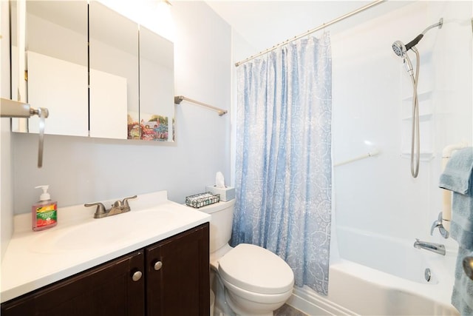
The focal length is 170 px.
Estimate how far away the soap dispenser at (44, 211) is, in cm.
70.7
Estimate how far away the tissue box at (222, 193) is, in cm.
133.7
